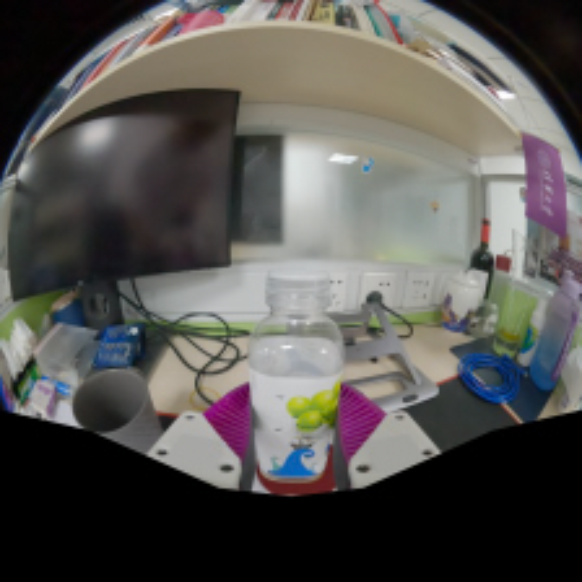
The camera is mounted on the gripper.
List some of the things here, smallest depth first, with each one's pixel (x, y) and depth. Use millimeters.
1. silver laptop stand: [362, 344]; 332 mm
2. black cable: [162, 326]; 396 mm

